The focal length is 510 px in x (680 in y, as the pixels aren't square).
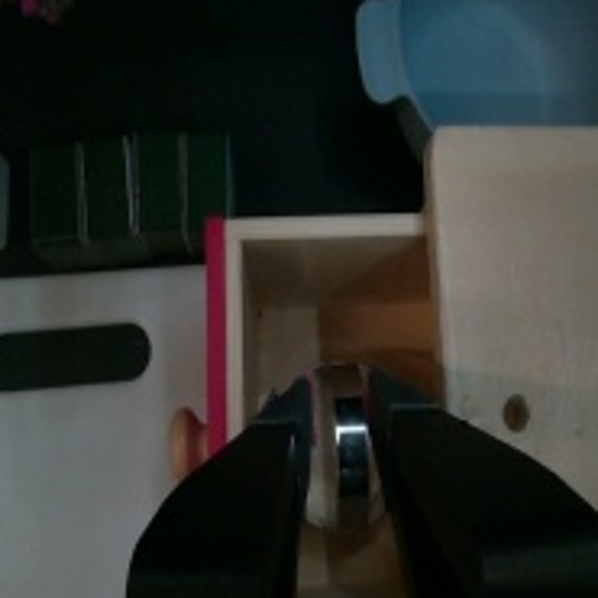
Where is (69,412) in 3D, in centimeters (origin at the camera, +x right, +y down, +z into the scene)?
(-11.7, 4.3, 25.8)

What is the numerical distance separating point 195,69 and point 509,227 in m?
0.196

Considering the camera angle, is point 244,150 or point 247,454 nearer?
point 247,454

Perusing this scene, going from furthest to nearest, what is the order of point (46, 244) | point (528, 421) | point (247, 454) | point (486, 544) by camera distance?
point (46, 244) > point (528, 421) > point (247, 454) > point (486, 544)

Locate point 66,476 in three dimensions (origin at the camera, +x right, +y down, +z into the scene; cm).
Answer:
(-11.7, 6.7, 25.3)

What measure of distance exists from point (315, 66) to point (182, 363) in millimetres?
148

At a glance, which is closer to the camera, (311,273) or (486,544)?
(486,544)

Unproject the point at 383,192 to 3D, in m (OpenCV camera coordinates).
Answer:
(0.048, -0.045, 0.287)

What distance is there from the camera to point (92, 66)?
290mm

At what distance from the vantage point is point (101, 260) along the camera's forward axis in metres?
0.263

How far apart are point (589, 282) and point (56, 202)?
23.1 cm

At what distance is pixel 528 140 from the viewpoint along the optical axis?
174 millimetres

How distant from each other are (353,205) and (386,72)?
59 mm

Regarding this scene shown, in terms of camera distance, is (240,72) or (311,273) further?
(240,72)

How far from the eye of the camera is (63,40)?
0.955 feet

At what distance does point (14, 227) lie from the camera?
0.272 metres

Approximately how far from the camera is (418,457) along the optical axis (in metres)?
0.095

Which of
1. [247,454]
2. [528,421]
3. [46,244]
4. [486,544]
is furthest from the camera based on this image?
[46,244]

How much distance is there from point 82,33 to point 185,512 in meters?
0.273

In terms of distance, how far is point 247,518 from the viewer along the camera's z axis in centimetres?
7.8

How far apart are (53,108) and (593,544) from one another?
297 mm

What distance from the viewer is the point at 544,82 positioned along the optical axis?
0.979 feet

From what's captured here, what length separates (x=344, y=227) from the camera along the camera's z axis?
173mm
